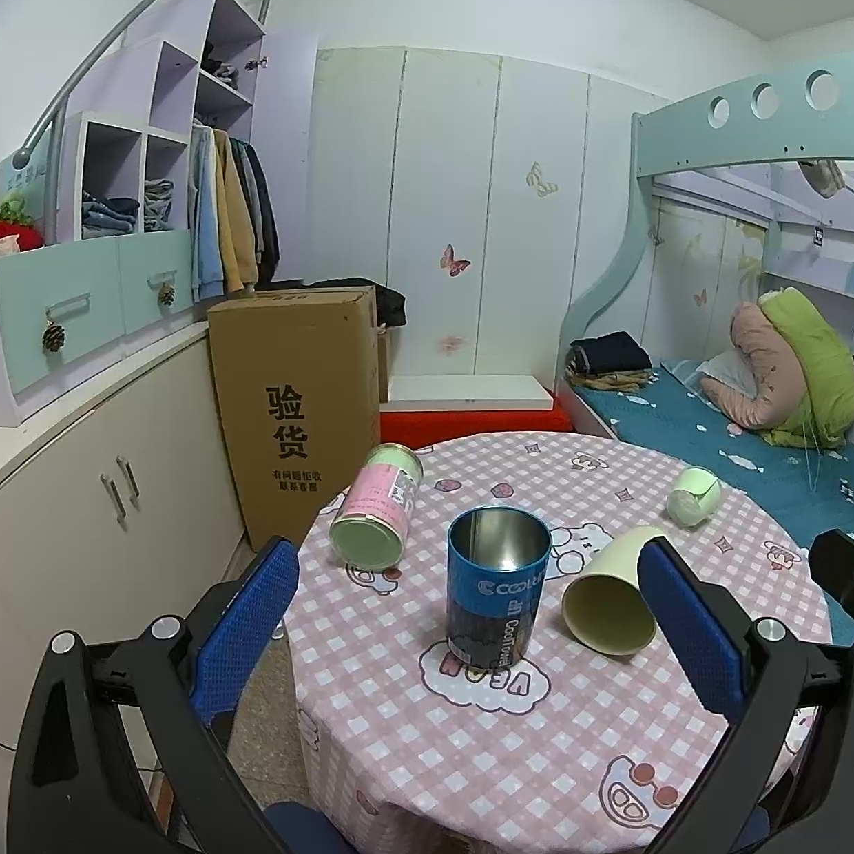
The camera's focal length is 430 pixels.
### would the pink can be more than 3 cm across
yes

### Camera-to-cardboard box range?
110.6 cm

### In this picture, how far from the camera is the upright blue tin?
23.8 cm

